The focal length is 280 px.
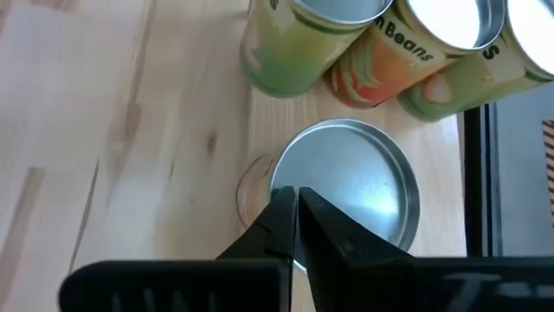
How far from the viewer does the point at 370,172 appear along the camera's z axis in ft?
0.452

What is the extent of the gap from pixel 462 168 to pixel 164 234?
31.2 cm

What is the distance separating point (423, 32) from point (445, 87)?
0.081 metres

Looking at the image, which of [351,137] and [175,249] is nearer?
[351,137]

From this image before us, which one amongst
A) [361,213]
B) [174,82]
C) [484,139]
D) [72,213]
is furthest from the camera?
[484,139]

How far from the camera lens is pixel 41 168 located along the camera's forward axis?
0.680ft

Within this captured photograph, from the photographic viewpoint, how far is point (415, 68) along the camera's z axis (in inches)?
6.58

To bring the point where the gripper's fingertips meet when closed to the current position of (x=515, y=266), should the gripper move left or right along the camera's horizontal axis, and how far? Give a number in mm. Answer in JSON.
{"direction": "right", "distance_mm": 20}

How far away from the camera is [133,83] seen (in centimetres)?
23.4

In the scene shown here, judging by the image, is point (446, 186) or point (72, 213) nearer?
point (72, 213)

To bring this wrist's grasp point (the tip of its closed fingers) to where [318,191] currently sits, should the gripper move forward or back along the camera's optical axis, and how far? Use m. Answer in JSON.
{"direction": "forward", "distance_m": 0.019}

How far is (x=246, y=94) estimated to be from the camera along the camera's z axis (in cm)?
25.9

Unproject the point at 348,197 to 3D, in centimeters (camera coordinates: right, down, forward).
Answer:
(3.5, 1.9, 13.2)

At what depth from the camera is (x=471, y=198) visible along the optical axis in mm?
297

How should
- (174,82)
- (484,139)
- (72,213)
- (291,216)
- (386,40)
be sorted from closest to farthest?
1. (291,216)
2. (386,40)
3. (72,213)
4. (174,82)
5. (484,139)

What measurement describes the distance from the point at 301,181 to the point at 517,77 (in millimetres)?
153

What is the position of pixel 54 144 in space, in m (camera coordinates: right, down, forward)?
(-0.167, -0.010, 0.212)

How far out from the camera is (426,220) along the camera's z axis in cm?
23.7

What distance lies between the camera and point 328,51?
15.4cm

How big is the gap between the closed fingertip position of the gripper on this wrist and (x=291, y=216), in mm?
30

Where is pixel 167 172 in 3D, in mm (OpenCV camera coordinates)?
(-87, 12, 230)

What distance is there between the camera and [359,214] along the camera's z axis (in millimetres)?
132

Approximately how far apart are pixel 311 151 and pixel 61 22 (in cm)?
23.8

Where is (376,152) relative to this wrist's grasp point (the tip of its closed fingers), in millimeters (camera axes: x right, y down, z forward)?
(41, -21, 31)

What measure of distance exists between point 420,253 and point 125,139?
10.14 inches

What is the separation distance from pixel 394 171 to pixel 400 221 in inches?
0.97

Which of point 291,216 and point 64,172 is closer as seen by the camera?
point 291,216
